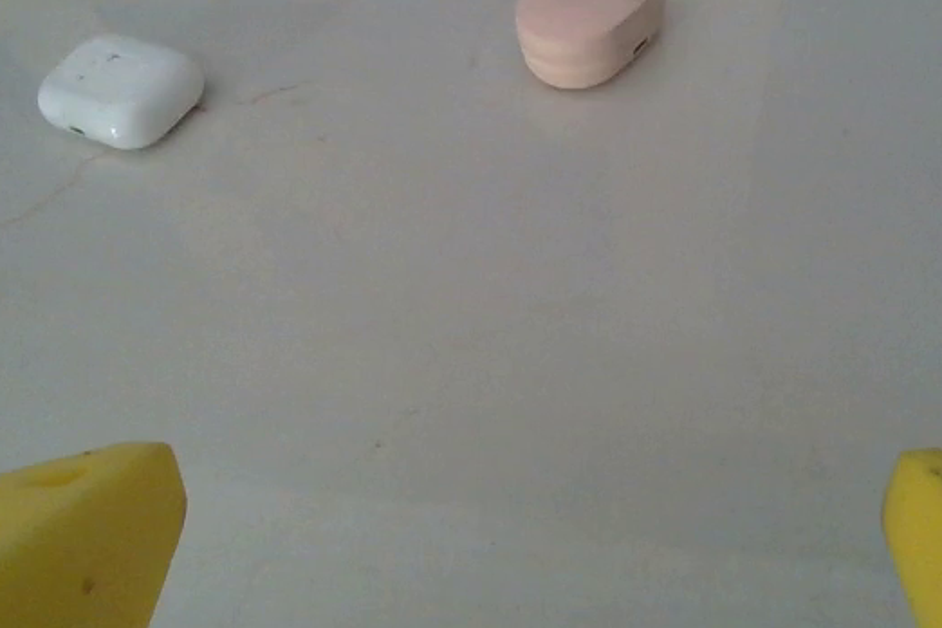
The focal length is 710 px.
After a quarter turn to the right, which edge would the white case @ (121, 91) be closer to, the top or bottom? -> top
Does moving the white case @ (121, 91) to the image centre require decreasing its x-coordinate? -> no
